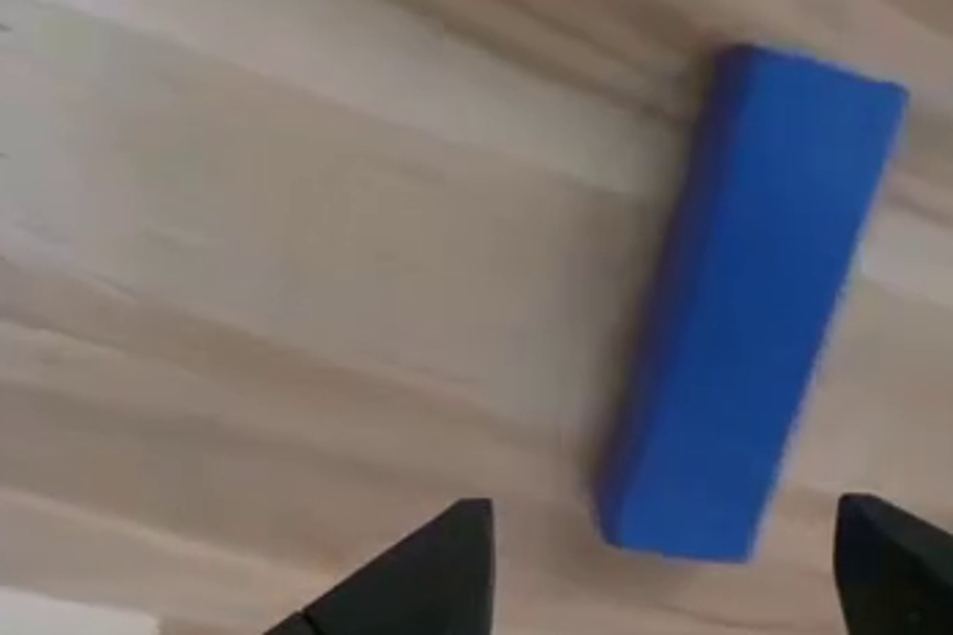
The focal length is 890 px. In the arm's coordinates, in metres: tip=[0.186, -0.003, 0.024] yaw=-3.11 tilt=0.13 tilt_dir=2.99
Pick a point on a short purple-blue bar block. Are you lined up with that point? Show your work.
Short purple-blue bar block: at (748, 296)
Going straight down, the gripper lands at: (636, 429)
Gap right in the picture ≈ 0.017 m
Gap up in the picture ≈ 0.020 m
Picture right, in the arm's axes = (cos(yaw), sin(yaw)) = (cos(-3.11), sin(-3.11)) = (-1.000, -0.032)
Picture up, in the arm's axes = (-sin(yaw), cos(yaw)) = (0.032, -1.000)
Move = gap right * picture right + gap up * picture up = 0.017 * (-1.000, -0.032) + 0.020 * (0.032, -1.000) = (-0.016, -0.021) m
Goal = tip + move = (0.186, -0.003) + (-0.016, -0.021) = (0.170, -0.024) m
Distance to move = sqrt((-0.016)^2 + (-0.021)^2) = 0.026 m
Lined up (within 0.02 m)? 0.026 >= 0.02, so no
